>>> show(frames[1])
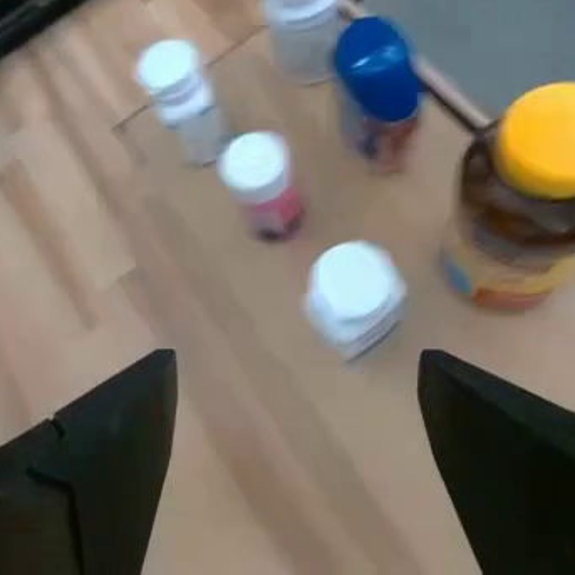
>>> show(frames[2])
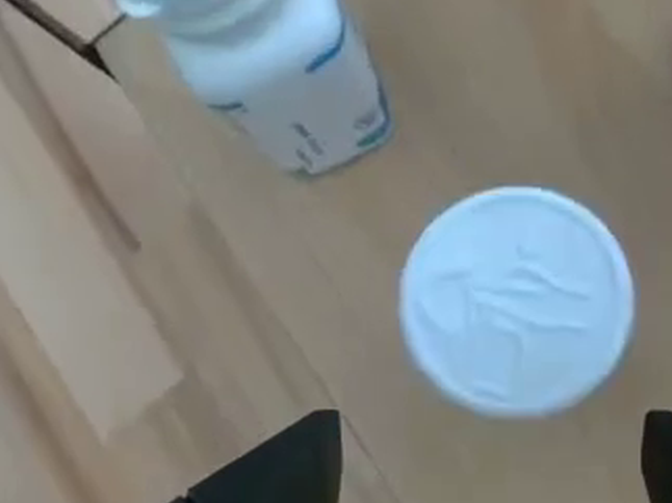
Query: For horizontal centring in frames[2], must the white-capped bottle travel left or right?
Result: left
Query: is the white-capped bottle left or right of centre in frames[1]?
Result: left
